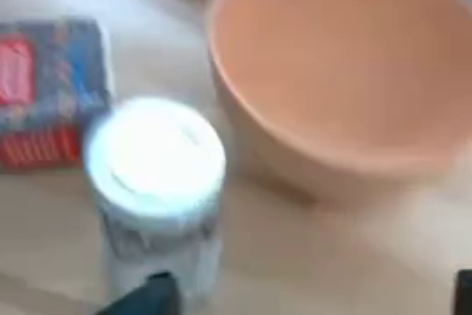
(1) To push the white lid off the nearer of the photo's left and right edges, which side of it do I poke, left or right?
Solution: Right.
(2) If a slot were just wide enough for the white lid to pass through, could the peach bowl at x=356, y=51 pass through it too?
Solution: No.
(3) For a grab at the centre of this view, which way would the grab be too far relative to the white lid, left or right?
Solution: Right.
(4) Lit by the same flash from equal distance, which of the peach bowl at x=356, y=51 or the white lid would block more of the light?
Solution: The peach bowl.
